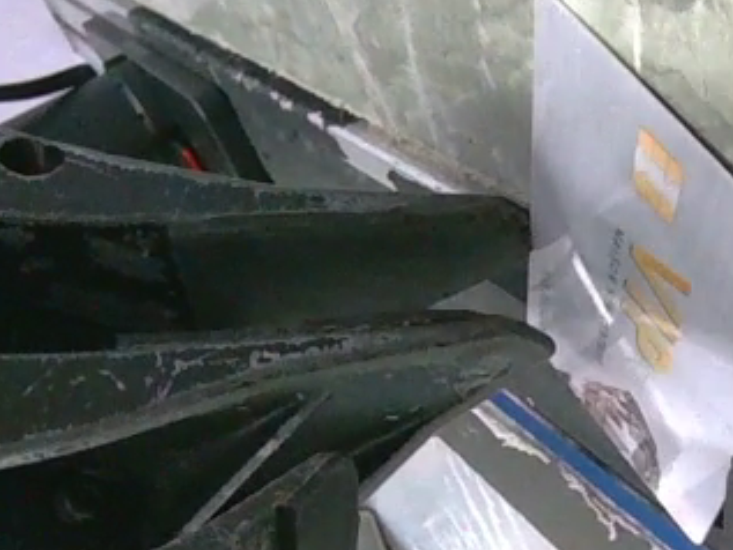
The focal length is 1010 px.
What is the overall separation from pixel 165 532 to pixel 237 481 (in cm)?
2.0

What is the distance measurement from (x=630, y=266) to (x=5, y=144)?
0.10 meters

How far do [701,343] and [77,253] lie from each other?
98 mm

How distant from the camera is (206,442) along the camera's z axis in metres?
0.17

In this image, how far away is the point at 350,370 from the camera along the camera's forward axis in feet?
0.52

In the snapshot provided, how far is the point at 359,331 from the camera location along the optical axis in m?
0.16

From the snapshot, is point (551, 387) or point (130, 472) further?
point (551, 387)

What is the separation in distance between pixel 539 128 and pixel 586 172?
11 mm

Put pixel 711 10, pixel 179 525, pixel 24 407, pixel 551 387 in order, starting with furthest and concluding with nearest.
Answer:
pixel 551 387 > pixel 179 525 > pixel 24 407 > pixel 711 10

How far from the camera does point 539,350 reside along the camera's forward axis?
0.16 meters

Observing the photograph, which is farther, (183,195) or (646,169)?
(183,195)

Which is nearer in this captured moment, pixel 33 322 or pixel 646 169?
pixel 646 169

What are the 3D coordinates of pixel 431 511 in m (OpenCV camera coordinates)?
(0.031, 0.110, 0.462)

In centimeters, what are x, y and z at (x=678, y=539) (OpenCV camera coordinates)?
(5.7, 4.9, 17.6)

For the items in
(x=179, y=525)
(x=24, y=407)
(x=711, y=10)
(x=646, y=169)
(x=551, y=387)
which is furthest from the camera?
(x=551, y=387)

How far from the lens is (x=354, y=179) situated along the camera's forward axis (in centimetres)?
26.0

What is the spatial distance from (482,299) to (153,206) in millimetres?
68

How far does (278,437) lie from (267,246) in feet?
0.10

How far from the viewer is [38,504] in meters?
0.17

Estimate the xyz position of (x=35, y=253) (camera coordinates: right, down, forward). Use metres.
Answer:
(-0.050, -0.003, 0.170)

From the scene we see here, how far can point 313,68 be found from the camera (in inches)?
9.53

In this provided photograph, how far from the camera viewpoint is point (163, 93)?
0.40m

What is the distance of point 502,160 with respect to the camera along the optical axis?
0.17 meters
